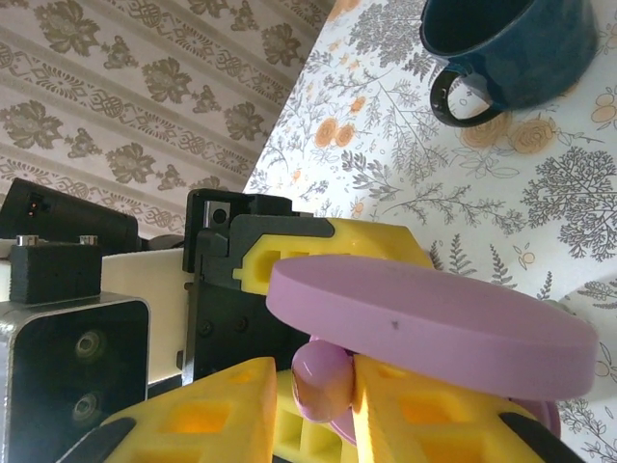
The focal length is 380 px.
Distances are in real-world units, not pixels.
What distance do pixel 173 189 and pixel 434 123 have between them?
45.9 centimetres

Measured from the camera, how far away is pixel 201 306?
0.139 metres

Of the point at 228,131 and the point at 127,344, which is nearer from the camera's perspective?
the point at 127,344

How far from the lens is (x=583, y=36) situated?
234mm

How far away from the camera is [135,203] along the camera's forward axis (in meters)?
0.620

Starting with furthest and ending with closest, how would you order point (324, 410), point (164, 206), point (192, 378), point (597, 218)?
point (164, 206)
point (597, 218)
point (192, 378)
point (324, 410)

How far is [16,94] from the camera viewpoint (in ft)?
1.627

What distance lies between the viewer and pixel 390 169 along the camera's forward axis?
370 mm

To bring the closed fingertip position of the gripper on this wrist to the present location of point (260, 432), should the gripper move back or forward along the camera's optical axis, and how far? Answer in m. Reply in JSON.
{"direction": "back", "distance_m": 0.022}

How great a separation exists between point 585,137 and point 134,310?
0.915 ft

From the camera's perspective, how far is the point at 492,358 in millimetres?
53

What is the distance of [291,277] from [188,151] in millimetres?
609

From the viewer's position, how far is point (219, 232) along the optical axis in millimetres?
134

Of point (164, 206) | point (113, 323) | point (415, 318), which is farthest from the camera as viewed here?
point (164, 206)

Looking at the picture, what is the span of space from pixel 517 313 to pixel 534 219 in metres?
0.223

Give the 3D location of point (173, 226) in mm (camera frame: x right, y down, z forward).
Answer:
(-245, -9, 665)

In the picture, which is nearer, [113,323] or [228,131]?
[113,323]

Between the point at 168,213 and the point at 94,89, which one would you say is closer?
the point at 94,89

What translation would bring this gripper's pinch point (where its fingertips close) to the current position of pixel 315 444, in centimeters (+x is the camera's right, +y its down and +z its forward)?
(0.0, 2.7, 1.7)

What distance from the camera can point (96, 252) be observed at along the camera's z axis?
4.58 inches

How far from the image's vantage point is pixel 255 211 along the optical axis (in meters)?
0.153

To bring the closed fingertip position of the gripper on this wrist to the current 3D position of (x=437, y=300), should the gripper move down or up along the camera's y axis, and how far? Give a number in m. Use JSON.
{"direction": "up", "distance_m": 0.024}

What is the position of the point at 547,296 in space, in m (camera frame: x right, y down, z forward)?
(0.147, 0.041, 0.233)

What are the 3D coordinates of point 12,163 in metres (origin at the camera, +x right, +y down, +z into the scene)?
(-0.420, -0.095, 0.522)

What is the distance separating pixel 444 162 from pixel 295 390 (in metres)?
0.281

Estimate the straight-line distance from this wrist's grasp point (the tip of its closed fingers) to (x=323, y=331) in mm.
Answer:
34

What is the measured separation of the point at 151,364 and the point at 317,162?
365 millimetres
